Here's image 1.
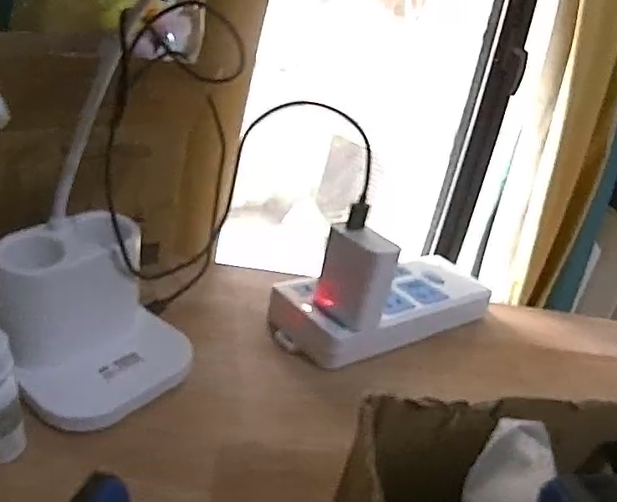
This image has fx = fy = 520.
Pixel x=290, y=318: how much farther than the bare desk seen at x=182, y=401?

7 cm.

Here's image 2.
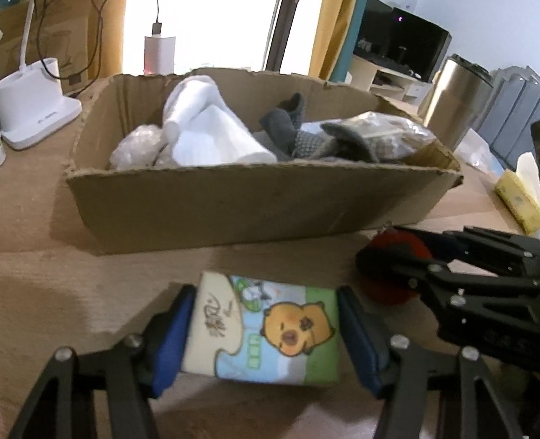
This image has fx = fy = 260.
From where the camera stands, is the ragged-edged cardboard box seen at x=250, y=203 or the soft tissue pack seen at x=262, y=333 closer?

The soft tissue pack.

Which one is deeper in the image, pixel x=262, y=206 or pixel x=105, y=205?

Pixel x=262, y=206.

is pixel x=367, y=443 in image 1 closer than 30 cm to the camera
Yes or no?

Yes.

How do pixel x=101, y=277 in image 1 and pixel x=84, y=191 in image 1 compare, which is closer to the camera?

Pixel x=101, y=277 in image 1.

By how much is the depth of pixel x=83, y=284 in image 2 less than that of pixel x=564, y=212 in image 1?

84 cm.

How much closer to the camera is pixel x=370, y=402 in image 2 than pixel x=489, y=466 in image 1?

7 cm.

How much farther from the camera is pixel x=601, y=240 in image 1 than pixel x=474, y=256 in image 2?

103 cm.

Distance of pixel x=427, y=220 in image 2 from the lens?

21 cm.

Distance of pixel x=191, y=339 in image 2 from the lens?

9 cm.

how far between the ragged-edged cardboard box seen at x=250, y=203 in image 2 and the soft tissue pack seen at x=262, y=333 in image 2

6 cm.

